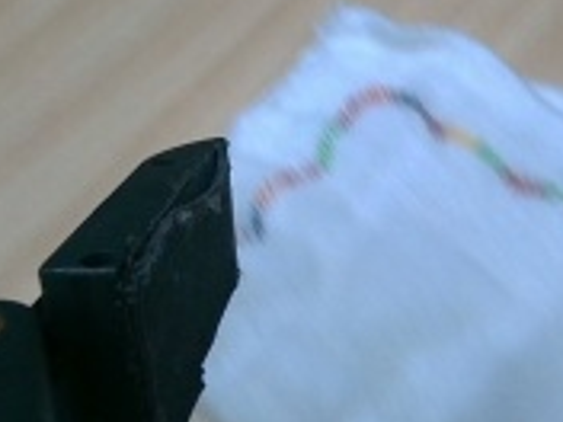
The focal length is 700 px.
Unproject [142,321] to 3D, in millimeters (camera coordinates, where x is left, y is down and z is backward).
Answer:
(14, 11, -75)

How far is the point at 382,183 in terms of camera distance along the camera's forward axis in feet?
0.678

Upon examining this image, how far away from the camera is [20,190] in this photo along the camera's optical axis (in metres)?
0.241

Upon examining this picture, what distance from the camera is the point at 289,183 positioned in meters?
0.215

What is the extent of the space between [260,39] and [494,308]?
12.9 cm

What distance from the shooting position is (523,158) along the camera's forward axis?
199 mm

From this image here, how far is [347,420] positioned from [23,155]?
14.4 cm

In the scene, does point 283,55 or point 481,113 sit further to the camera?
point 283,55

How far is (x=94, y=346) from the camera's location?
0.247ft

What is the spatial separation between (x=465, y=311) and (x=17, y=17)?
0.209 meters

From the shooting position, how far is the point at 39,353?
70mm

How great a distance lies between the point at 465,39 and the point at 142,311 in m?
0.183

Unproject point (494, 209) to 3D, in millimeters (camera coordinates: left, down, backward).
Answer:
(-61, 0, -193)

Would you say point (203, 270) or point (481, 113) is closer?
point (203, 270)

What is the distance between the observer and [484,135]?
0.206 m

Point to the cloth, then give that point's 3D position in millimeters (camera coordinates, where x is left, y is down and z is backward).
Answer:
(478, 350), at (-51, 36, -174)

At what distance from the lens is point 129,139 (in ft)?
0.790

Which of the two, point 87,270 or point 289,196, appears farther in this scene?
point 289,196
